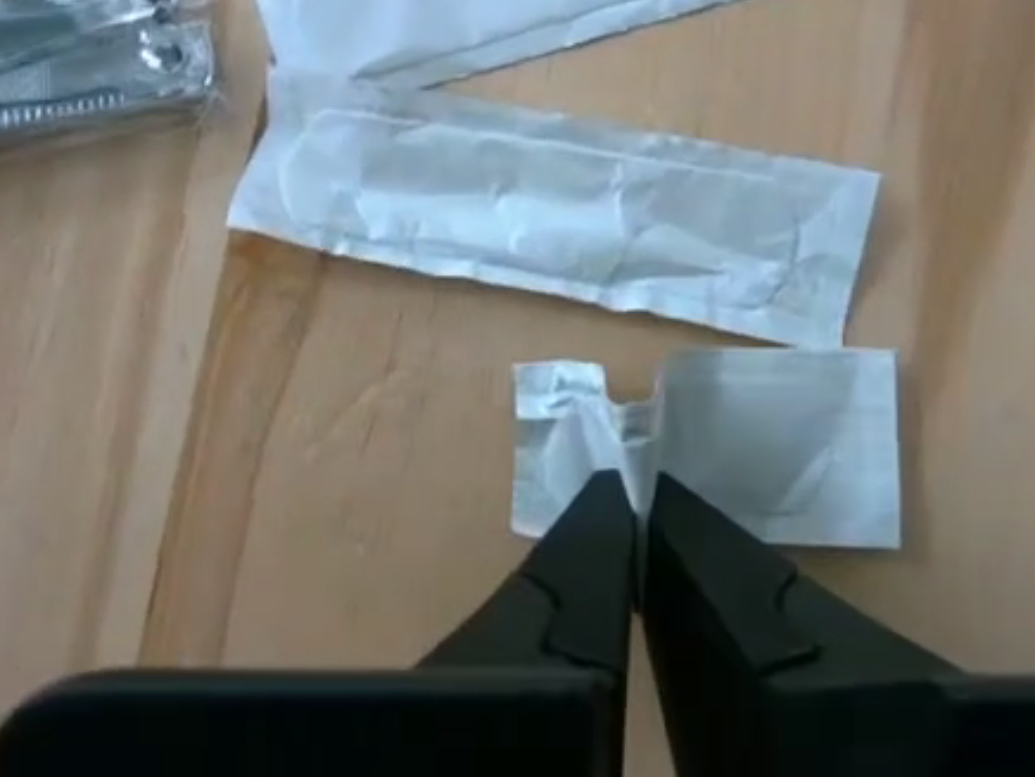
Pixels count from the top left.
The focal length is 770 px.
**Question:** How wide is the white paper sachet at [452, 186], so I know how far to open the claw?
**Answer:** Approximately 2.1 centimeters.

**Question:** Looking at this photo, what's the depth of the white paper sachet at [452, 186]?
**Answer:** Approximately 9.4 centimeters.

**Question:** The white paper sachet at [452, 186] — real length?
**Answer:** Approximately 7.4 centimeters.

